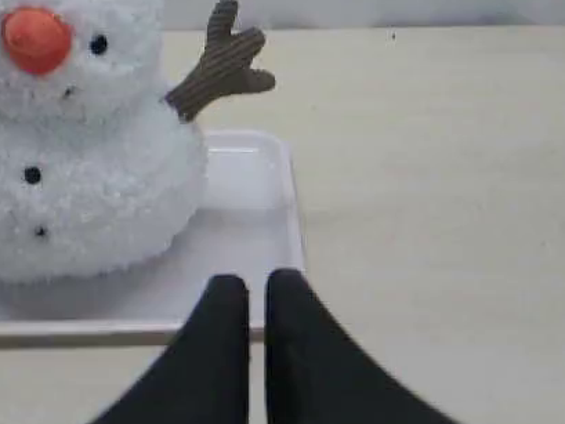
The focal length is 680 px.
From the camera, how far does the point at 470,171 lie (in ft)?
1.552

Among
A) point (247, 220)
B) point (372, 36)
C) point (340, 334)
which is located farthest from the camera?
point (372, 36)

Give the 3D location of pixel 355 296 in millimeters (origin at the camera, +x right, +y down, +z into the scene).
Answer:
(39, 45, 378)

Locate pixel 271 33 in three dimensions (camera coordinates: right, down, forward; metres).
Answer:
(-0.010, -0.169, 0.637)

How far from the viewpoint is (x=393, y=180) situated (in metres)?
0.460

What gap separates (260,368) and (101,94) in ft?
0.494

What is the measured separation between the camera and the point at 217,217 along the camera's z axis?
0.423 m

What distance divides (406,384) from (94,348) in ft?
0.502

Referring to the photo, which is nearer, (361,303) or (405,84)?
(361,303)

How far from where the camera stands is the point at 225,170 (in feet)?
1.508

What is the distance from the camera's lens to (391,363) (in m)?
0.345

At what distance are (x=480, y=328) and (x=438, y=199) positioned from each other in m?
0.105

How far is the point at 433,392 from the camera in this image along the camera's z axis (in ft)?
1.095

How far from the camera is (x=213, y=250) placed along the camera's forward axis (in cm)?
39.9

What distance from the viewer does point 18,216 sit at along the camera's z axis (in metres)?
0.315

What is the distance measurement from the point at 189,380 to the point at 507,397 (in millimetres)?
286

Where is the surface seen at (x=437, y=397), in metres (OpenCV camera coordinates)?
(0.071, 0.085, 0.332)

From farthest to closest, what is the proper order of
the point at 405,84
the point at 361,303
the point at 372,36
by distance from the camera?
the point at 372,36
the point at 405,84
the point at 361,303

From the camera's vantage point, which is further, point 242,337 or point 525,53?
point 525,53

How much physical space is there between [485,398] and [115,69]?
22.6cm

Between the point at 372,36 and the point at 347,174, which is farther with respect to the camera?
the point at 372,36

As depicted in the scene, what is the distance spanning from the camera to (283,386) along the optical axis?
0.092 m

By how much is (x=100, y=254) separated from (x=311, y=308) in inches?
10.06
